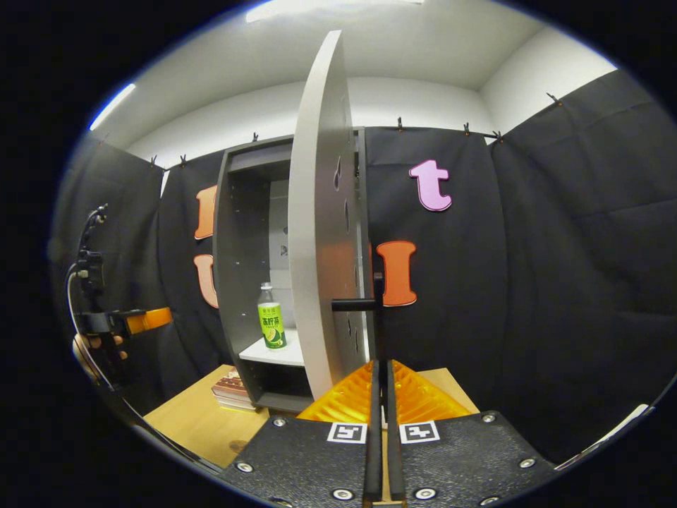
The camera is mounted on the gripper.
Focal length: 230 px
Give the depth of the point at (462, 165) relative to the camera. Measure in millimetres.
964mm

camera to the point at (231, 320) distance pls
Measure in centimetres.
56.1cm

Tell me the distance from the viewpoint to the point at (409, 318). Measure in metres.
0.947m

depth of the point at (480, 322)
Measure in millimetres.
885mm

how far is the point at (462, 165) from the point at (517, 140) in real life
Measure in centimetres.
36.9cm

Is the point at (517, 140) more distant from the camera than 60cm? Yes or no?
Yes

